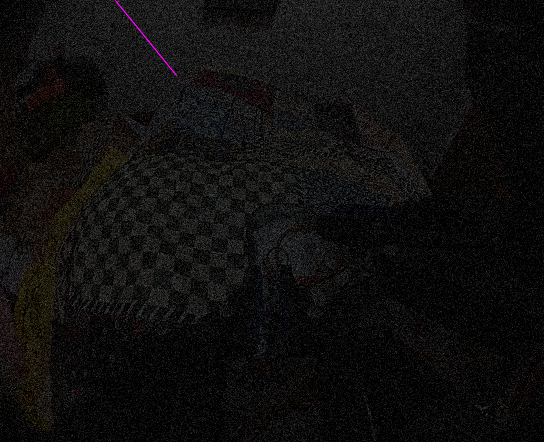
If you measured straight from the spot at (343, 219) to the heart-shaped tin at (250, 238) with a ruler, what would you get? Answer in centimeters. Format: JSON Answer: {"result_cm": 7.4}
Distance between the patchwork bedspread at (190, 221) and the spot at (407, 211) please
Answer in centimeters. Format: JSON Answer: {"result_cm": 17.5}
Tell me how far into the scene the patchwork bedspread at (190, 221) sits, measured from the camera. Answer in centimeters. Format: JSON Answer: {"result_cm": 18.3}
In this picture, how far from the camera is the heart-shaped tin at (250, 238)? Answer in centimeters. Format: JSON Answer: {"result_cm": 16.1}
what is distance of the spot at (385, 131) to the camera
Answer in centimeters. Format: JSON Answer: {"result_cm": 58.8}
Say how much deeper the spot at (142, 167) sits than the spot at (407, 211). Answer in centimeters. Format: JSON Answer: {"result_cm": 9.3}
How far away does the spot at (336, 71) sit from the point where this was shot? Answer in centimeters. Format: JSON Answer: {"result_cm": 107.8}
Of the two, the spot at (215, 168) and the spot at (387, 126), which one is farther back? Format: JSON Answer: {"result": "spot at (387, 126)"}
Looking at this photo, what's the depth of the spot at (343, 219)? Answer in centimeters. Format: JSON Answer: {"result_cm": 11.9}
